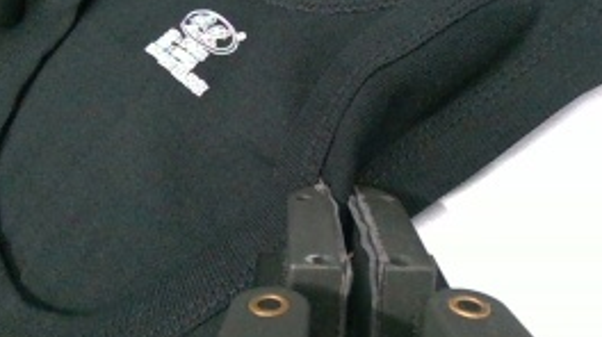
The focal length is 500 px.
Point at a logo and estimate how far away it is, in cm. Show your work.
Location: (206, 35)
Edges: (171, 74), (219, 16)
Size in the image = √((219 - 171)² + (74 - 16)²) = 75 px
Actual size ≈ 2.1 cm
Depth = focal length × actual size / size in the image = 500 × 2.1 / 75 = 14.0 cm
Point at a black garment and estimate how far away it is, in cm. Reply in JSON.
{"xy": [46, 194], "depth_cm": 12.5}
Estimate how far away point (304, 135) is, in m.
0.098
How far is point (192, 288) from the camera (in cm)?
9.4
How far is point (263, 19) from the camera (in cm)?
12.6
